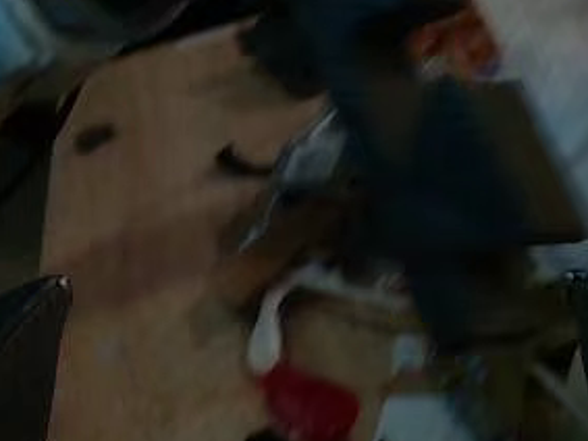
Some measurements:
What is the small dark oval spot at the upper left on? It is on the light brown, wood-like surface.
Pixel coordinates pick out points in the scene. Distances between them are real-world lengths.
distance the spot at (1,304) and the spot at (171,94)
Reply in plain English. Going straight from the spot at (1,304) to the spot at (171,94) covers 54.1 centimetres.
Could you estimate how far the spot at (88,333) is from the camera? Reply in plain English. The estimated depth of the spot at (88,333) from the camera is 40.4 centimetres.
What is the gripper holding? Nothing that can be seen
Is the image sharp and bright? No, it is dark and blurry.
